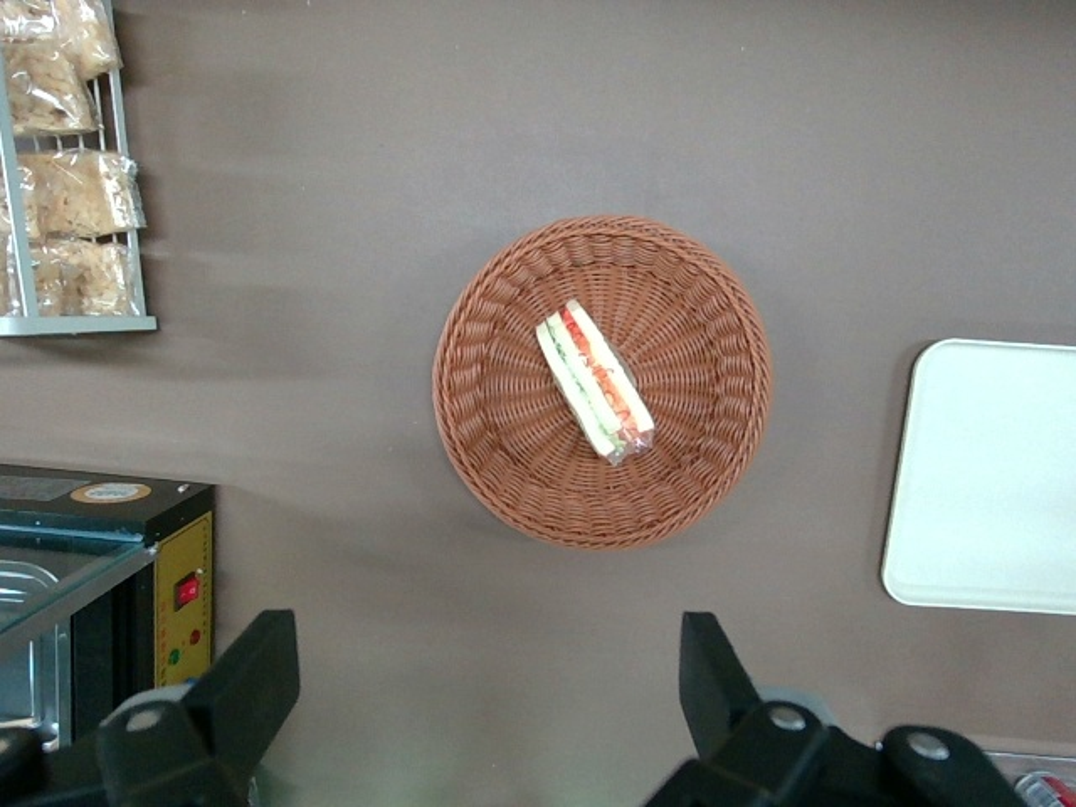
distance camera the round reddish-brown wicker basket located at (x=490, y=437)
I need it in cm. roughly 61.5 cm
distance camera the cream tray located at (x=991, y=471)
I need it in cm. roughly 63.3 cm
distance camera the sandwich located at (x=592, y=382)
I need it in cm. roughly 53.0 cm
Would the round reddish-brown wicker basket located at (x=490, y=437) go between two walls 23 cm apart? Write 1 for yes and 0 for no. 0
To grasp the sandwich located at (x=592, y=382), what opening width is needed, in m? roughly 0.053 m
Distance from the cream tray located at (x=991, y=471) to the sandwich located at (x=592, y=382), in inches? roughly 16.5 in
